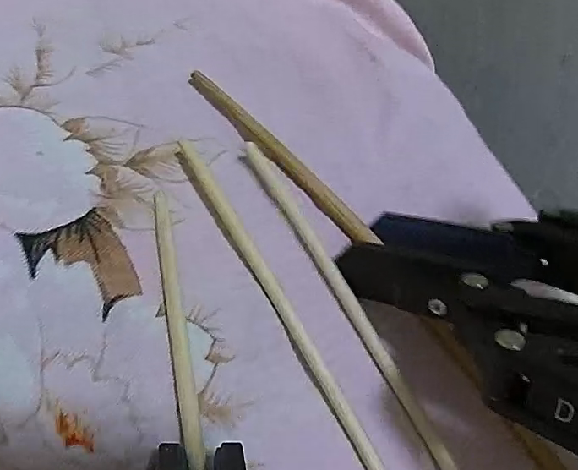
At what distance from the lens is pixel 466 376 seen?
17.6 cm

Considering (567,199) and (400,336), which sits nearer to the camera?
(400,336)

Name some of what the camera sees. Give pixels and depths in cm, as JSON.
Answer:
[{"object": "pale chopstick", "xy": [178, 307], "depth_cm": 14.0}]

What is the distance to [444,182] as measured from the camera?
237 mm

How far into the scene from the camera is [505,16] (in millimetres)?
754

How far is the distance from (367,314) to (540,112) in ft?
2.357

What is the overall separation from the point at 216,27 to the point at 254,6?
3.7cm

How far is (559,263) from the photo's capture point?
15.9 cm

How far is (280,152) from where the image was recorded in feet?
0.637

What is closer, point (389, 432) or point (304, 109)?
point (389, 432)

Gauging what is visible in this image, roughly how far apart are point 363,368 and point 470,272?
4.5 centimetres

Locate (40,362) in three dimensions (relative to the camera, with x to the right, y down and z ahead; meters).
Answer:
(-0.058, 0.029, 0.109)

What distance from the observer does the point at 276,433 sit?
0.132 m

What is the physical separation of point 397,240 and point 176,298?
7.9 cm

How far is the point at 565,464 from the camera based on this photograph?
17.4 centimetres

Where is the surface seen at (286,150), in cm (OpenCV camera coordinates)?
(0.0, -3.2, 19.7)

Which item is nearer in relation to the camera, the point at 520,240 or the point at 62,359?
the point at 62,359

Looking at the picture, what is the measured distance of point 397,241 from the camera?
177 mm
